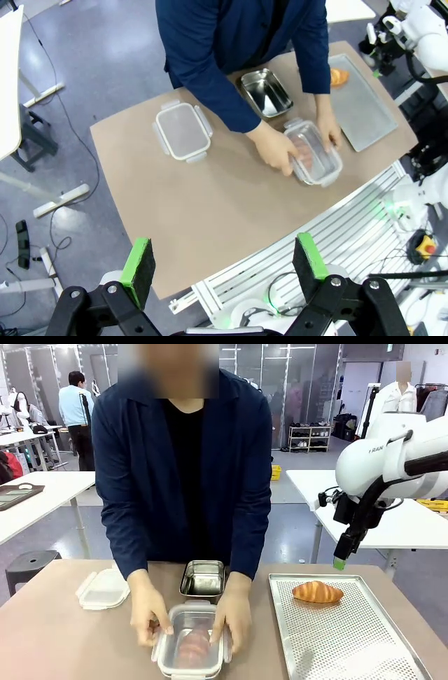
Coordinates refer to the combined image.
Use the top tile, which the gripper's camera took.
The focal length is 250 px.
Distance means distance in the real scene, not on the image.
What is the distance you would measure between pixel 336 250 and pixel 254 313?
1.380ft

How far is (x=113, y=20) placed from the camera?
209.6cm

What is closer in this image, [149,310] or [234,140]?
[234,140]

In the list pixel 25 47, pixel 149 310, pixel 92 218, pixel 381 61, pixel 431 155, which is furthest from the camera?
pixel 25 47

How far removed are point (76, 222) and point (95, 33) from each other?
5.888ft

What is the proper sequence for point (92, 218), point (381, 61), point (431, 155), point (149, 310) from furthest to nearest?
1. point (431, 155)
2. point (92, 218)
3. point (149, 310)
4. point (381, 61)

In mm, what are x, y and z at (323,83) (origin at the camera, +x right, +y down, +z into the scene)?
(310, -276, 722)

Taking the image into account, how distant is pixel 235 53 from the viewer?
692 millimetres

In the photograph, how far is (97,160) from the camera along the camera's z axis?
5.430 ft

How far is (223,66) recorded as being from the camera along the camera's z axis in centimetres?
76.2

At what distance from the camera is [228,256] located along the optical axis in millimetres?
690

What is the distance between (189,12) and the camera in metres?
0.460

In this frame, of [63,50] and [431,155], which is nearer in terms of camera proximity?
[431,155]

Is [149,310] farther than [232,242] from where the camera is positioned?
Yes

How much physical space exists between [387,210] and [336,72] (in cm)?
61.3

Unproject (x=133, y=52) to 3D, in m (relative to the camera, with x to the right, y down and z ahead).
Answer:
(-0.788, -1.044, 1.968)

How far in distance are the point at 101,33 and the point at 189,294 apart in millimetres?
2387

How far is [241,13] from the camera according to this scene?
1.734ft

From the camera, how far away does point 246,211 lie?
0.735 meters

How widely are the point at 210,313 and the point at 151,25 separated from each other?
2402 millimetres

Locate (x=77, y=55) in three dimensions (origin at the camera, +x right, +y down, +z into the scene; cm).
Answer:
(-137.0, -108.6, 192.4)

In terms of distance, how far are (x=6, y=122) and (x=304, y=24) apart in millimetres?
1144

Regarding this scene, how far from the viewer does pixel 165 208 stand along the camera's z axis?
71.7 centimetres
